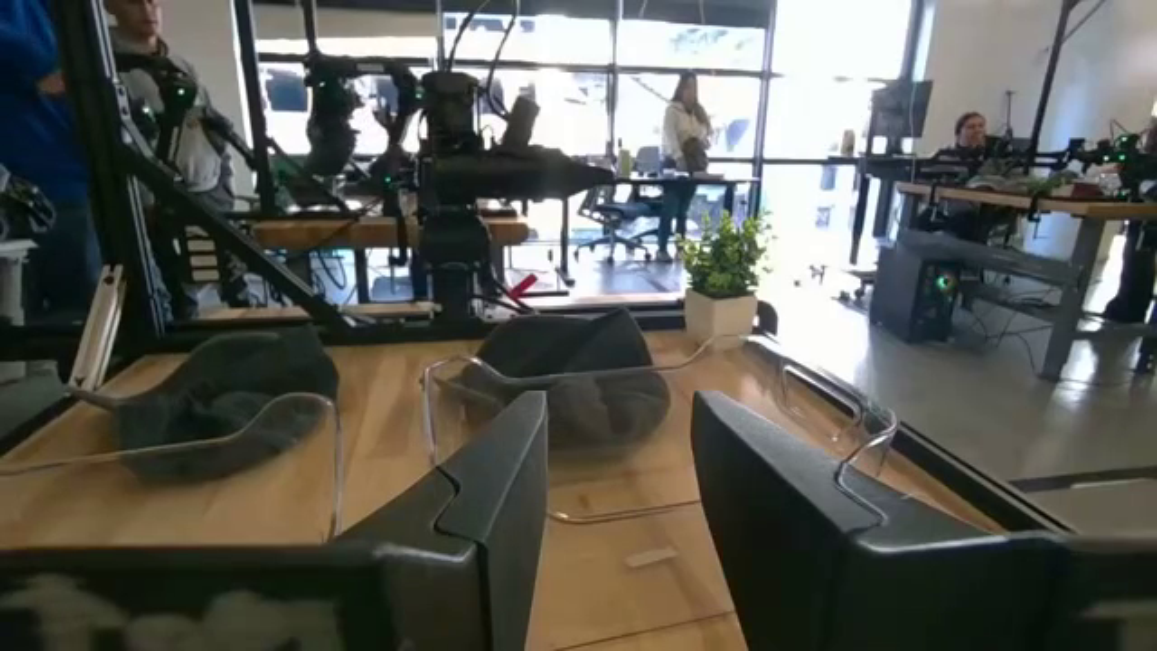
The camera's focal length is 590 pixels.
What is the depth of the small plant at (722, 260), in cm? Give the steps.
Physical size: about 9.9 cm
Edges: (722, 216), (722, 297)
Size in the image = 297 - 216 = 81 px
Distance from the camera = focal length * physical size / size in the image = 590 * 9.9 / 81 = 72.1 cm
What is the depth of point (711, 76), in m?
4.37
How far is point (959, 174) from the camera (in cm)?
343.0
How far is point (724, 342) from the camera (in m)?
0.73
